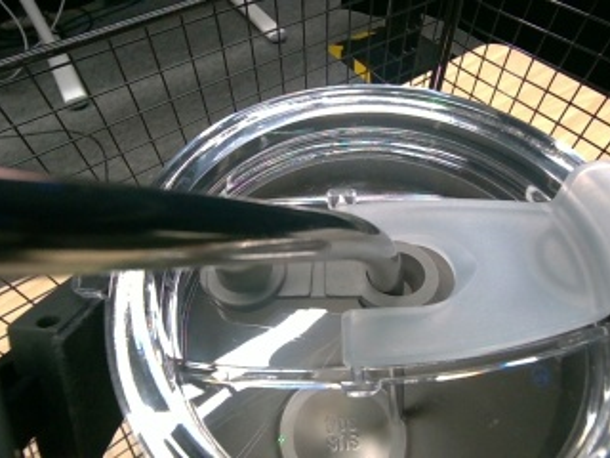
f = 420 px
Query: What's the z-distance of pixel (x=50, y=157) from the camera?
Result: About 136.0 cm
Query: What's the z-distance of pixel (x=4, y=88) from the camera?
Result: About 151.1 cm
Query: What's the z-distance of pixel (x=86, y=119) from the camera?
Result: About 145.4 cm
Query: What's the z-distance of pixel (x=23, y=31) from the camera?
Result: About 154.6 cm
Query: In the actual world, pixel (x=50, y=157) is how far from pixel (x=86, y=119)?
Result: About 18.6 cm
